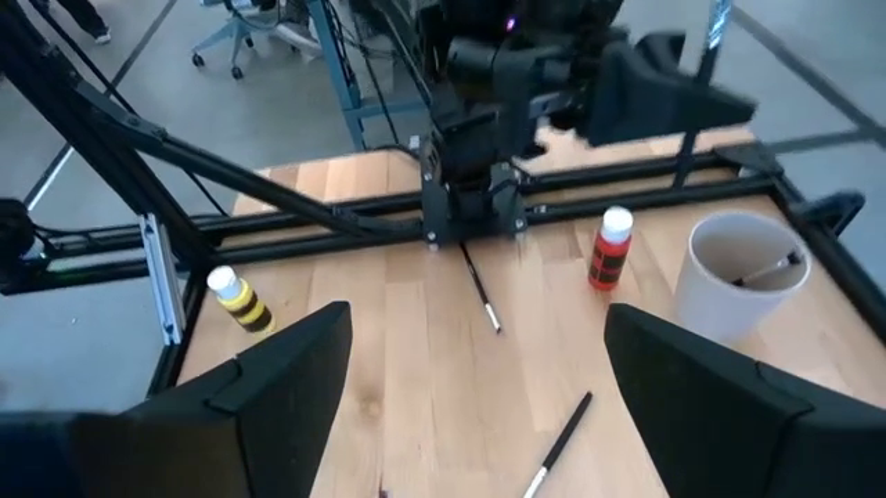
- hmm, the white cap @ 616,227... left of my hand or right?
(A) right
(B) left
- A
- Question for the scene: gripper goes 200 millimetres ahead in its facing direction — is the white cap @ 616,227 still beyond it?
(A) Yes
(B) No
- A
